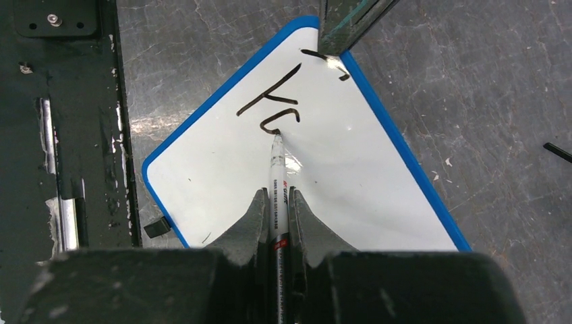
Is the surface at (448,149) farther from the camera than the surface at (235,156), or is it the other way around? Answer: surface at (448,149)
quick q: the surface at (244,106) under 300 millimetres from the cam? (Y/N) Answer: Y
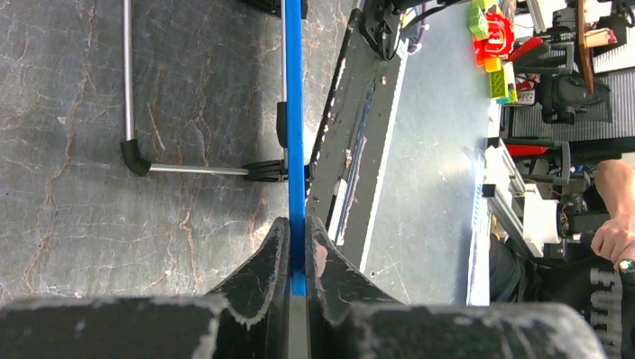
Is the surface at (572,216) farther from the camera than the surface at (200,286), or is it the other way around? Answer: surface at (572,216)
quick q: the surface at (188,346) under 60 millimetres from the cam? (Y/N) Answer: Y
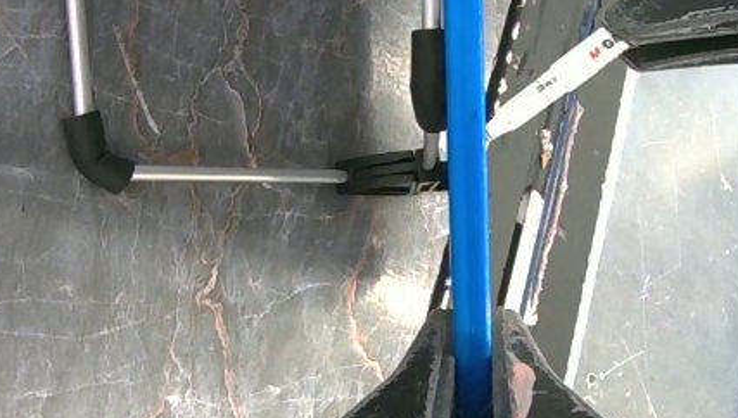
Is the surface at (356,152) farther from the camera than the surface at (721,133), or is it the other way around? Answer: surface at (721,133)
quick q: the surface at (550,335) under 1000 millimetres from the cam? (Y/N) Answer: Y
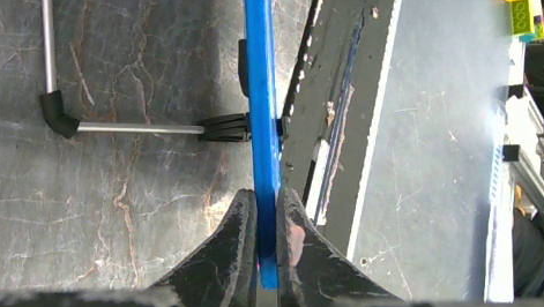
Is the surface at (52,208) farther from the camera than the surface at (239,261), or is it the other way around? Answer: surface at (52,208)
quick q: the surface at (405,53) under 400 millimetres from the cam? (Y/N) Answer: N
